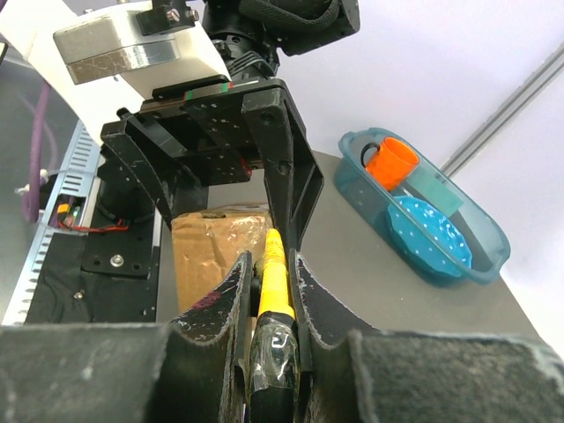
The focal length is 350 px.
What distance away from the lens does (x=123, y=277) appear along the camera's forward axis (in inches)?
14.85

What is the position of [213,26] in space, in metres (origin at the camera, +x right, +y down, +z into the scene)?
(-0.048, -0.131, 0.239)

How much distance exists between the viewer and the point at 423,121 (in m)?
0.797

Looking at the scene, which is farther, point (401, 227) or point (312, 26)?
point (401, 227)

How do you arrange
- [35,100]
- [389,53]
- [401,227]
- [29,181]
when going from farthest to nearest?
1. [389,53]
2. [401,227]
3. [35,100]
4. [29,181]

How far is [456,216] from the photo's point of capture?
74.1 cm

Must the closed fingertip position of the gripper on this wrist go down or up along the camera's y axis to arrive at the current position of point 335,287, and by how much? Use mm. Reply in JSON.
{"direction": "down", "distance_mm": 88}

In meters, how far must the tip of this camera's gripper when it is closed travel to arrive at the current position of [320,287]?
0.046

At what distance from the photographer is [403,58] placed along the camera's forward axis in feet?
2.210

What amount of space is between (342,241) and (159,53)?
1.561 ft

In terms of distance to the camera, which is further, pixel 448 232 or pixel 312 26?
pixel 448 232

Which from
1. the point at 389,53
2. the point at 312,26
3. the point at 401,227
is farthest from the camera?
the point at 389,53

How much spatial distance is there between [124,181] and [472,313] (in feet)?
1.990

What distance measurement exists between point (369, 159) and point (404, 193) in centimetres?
11.8

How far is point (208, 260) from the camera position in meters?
0.221

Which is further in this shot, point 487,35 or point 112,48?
point 487,35

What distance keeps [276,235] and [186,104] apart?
0.301 ft

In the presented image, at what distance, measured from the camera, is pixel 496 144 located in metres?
0.838

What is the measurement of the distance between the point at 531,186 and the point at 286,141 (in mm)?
781

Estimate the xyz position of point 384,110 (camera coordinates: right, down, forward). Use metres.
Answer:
(0.226, -0.229, 0.758)

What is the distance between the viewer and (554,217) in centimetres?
69.9

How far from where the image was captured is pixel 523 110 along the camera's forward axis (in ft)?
2.588

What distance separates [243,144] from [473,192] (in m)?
0.824

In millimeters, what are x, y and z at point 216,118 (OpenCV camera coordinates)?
(-39, -57, 204)

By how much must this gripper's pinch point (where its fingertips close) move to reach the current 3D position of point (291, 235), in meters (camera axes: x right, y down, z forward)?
(0.010, -0.006, 0.074)

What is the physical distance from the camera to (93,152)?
476mm

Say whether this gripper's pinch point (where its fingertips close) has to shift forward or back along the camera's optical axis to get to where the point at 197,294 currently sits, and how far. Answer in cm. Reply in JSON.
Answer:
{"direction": "forward", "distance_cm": 7.5}
